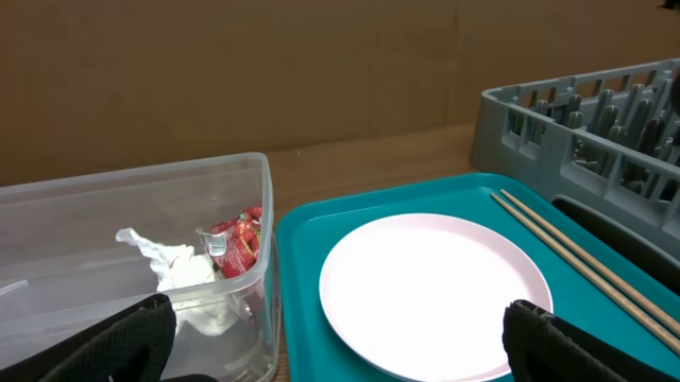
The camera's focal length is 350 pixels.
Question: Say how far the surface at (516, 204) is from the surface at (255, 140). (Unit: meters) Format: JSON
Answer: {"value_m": 0.419}

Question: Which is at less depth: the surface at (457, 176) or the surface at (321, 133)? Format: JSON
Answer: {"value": "surface at (457, 176)"}

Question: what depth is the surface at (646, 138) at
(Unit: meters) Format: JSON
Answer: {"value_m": 0.481}

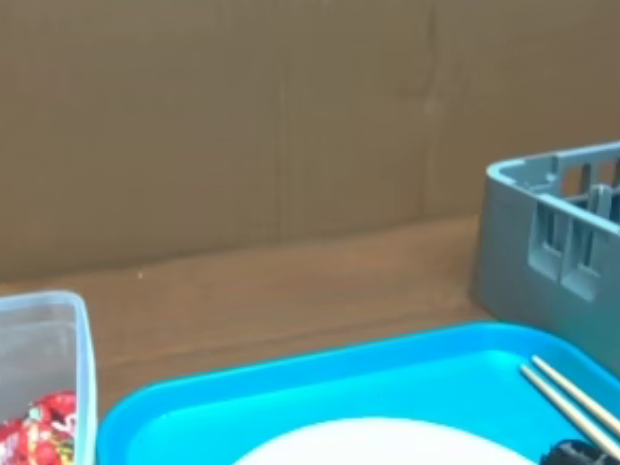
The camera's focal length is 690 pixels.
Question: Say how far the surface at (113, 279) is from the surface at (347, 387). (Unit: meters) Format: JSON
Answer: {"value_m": 0.255}

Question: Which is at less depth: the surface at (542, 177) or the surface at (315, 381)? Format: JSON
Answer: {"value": "surface at (315, 381)"}

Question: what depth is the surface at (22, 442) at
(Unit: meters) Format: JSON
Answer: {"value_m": 0.316}

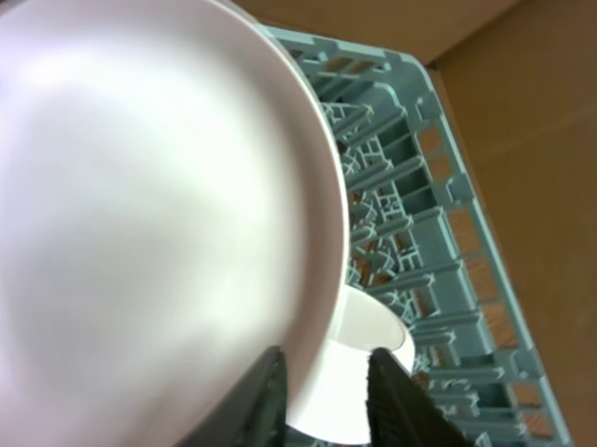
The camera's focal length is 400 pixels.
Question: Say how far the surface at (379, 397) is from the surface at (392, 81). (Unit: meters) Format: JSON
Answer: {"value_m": 0.409}

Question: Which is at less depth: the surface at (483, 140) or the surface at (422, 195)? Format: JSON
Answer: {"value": "surface at (422, 195)"}

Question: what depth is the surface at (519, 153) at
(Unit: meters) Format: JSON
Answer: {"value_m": 0.577}

